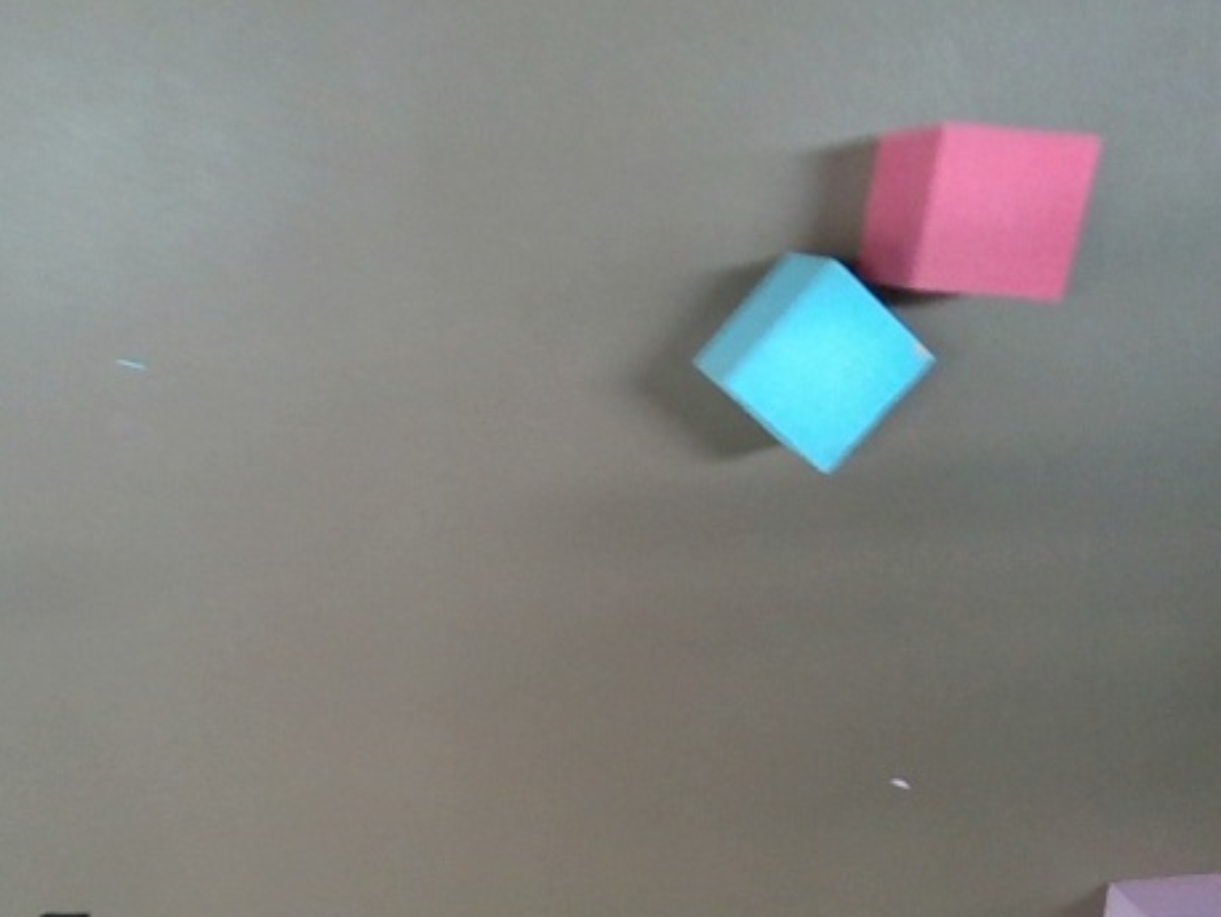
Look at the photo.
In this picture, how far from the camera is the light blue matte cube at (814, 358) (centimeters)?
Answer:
40.6 centimeters
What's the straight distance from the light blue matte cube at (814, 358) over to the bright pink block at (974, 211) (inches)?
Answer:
3.0 inches
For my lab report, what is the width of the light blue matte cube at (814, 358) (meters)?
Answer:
0.073 meters
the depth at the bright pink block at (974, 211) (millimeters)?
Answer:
386 millimeters
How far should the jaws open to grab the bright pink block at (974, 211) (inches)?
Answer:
3.2 inches
